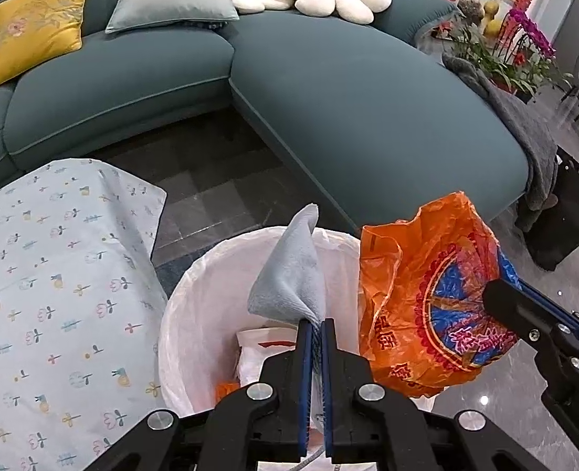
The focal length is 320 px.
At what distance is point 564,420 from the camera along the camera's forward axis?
0.181 feet

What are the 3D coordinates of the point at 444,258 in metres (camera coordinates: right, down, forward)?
(0.079, 0.011, 0.151)

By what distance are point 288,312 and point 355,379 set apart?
0.138ft

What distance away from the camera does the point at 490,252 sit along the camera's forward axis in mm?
138

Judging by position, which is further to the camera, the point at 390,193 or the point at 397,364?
the point at 390,193

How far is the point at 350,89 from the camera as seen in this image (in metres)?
0.668

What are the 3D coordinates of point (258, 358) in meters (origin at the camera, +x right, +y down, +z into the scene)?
(-0.038, 0.142, 0.356)

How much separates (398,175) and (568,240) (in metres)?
0.913

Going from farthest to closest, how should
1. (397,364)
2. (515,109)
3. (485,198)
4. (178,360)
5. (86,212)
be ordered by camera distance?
(515,109) > (485,198) > (86,212) > (178,360) > (397,364)

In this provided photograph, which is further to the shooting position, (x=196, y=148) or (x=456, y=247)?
(x=196, y=148)

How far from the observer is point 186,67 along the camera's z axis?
0.776m

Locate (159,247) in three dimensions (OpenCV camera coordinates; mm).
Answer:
(-356, 30, 837)

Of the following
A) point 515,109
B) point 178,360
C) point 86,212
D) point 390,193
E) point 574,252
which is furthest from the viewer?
point 574,252

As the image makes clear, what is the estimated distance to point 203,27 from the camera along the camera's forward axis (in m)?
0.862

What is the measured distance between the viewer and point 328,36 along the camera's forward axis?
869 mm

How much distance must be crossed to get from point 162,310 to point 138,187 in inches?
10.23

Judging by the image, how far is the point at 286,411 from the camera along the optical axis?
0.074 meters

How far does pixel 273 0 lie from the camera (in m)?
1.055

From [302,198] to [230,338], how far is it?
2.166 ft

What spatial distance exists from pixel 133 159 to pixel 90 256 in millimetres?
843

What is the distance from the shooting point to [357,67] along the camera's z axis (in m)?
0.736

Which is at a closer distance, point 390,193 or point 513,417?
point 390,193

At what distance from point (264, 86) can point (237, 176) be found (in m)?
0.367
